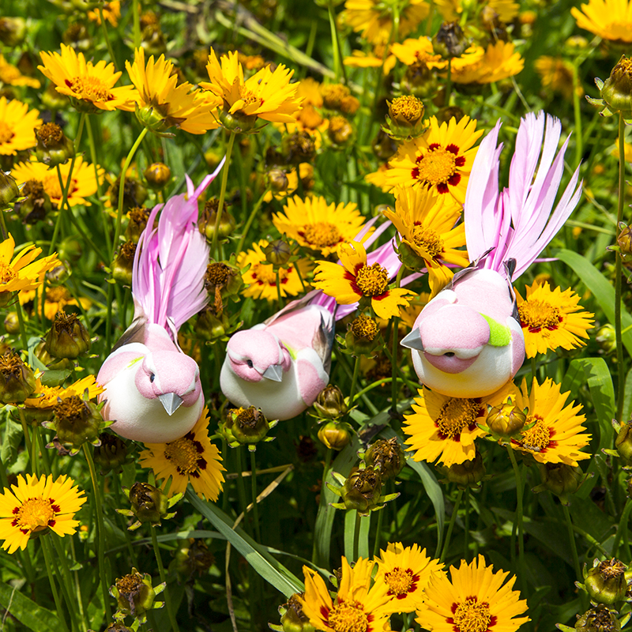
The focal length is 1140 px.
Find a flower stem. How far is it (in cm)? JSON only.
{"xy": [99, 533], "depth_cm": 46.0}
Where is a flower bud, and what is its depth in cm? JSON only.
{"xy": [67, 336], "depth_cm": 47.1}
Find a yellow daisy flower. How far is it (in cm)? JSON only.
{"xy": [448, 425], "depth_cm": 45.0}
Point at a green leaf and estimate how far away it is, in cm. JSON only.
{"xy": [248, 548], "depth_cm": 47.7}
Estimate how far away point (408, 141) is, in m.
0.53
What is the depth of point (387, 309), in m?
0.46
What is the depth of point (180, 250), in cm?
51.3
